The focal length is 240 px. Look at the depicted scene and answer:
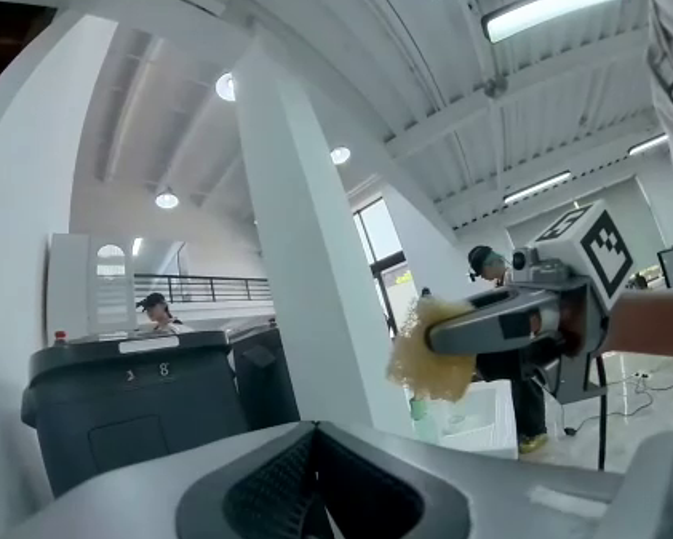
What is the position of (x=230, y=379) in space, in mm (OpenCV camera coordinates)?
(-308, 317, 614)

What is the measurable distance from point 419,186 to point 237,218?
4731 millimetres

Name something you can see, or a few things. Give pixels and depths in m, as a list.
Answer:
- black bin [141, 407]: 0.366 m
- sponge [429, 363]: 0.165 m

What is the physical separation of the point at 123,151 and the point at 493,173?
230.90 inches

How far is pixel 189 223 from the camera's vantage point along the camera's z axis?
5113 millimetres

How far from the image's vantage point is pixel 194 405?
0.465 m

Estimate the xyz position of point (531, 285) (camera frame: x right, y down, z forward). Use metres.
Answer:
(0.167, 0.008, 0.179)

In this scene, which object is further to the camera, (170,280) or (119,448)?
(170,280)

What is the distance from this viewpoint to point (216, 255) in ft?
18.726

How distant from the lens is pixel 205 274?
550.2 cm

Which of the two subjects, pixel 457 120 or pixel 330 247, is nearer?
pixel 330 247

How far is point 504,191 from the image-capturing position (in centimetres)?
363.1

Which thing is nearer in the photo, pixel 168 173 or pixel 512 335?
pixel 512 335

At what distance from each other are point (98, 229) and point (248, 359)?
5.088 meters

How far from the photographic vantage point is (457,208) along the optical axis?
3.983m

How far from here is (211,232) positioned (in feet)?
18.305

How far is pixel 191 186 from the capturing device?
4.510m

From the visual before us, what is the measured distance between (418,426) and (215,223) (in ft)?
20.230
